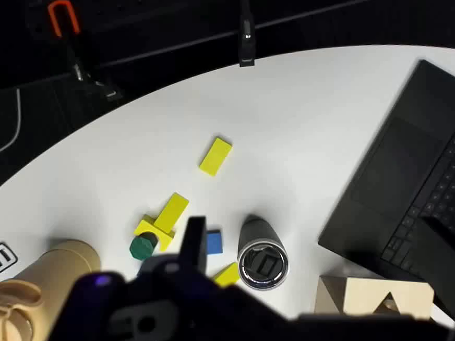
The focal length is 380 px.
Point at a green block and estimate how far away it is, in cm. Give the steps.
Pixel: (142, 247)
Edge pixels: (137, 259), (149, 232)
Size in pixels = √((149 - 137)² + (259 - 232)²) = 30 px
Actual size ≈ 4.9 cm
Distance = focal length × actual size / size in pixels = 380 × 4.9 / 30 = 62.1 cm
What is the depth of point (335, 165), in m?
0.658
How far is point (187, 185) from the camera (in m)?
0.649
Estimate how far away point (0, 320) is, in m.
0.430
